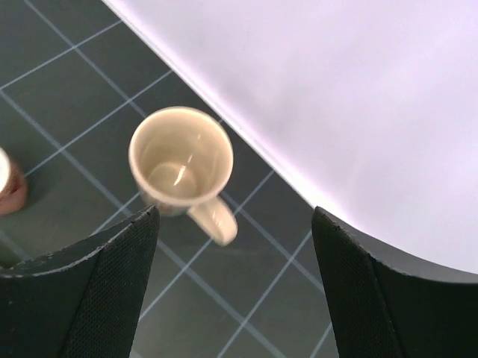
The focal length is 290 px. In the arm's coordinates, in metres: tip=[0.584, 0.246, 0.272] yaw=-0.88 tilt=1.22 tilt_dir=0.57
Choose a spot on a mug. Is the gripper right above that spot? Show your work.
Mug: at (180, 154)
Spot straight below the gripper: (172, 251)
Offset right in the picture: about -0.007 m (measured parallel to the ground, though from here the point appears right of the landing spot)
Offset up in the picture: about 0.109 m
Picture right, in the arm's axes = (cos(yaw), sin(yaw)) = (cos(-0.88), sin(-0.88)) = (0.637, -0.771)
Picture up, in the arm's axes = (-sin(yaw), cos(yaw)) = (0.771, 0.637)
Move = offset right * picture right + offset up * picture up = -0.007 * (0.637, -0.771) + 0.109 * (0.771, 0.637) = (0.080, 0.075) m
Target = tip + move = (0.584, 0.246) + (0.080, 0.075) = (0.664, 0.321) m
Distance to move = sqrt(0.080^2 + 0.075^2) = 0.110 m
Lined up (within 0.02 m)? 0.110 >= 0.02, so no
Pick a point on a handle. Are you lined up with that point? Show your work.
Handle: at (213, 215)
Spot straight below the gripper: (172, 251)
Offset right in the picture: about 0.020 m
Offset up in the picture: about 0.025 m
Picture right, in the arm's axes = (cos(yaw), sin(yaw)) = (cos(-0.88), sin(-0.88)) = (0.637, -0.771)
Picture up, in the arm's axes = (-sin(yaw), cos(yaw)) = (0.771, 0.637)
Move = offset right * picture right + offset up * picture up = 0.020 * (0.637, -0.771) + 0.025 * (0.771, 0.637) = (0.032, 0.001) m
Target = tip + move = (0.584, 0.246) + (0.032, 0.001) = (0.616, 0.247) m
Distance to move = sqrt(0.032^2 + 0.001^2) = 0.032 m
Lined up (within 0.02 m)? 0.032 >= 0.02, so no
